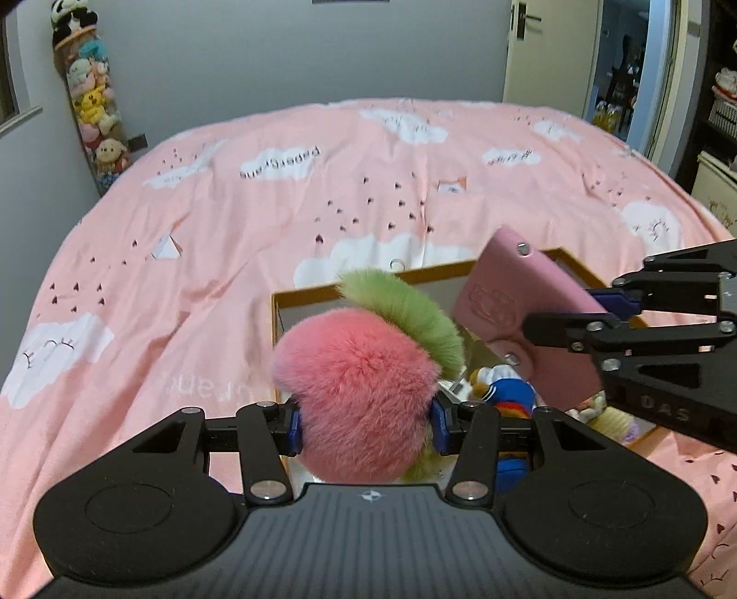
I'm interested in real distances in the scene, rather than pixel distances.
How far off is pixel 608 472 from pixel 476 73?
2301 mm

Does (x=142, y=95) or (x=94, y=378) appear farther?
(x=142, y=95)

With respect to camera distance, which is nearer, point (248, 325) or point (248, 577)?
point (248, 577)

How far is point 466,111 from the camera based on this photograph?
102.4cm

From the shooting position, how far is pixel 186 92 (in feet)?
4.75

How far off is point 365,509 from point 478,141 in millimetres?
923

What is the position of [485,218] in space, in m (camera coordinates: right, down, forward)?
(0.160, -0.125, 0.448)

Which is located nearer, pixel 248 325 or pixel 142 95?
pixel 248 325

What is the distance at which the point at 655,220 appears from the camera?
473 mm

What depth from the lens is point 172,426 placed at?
0.08 metres

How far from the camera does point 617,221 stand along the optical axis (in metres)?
0.45

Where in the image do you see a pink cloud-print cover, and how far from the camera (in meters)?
[231,231], 0.486 meters

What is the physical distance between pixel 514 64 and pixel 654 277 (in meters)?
2.24

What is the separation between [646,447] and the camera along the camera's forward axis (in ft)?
0.48

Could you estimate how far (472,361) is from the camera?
12.47 inches

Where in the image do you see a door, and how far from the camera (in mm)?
(544, 51), 1538 mm

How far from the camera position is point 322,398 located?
0.11m

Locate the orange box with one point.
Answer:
(415, 277)

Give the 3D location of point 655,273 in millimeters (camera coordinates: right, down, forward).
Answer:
(144, -18, 128)

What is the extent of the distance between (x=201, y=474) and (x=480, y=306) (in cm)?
17.0
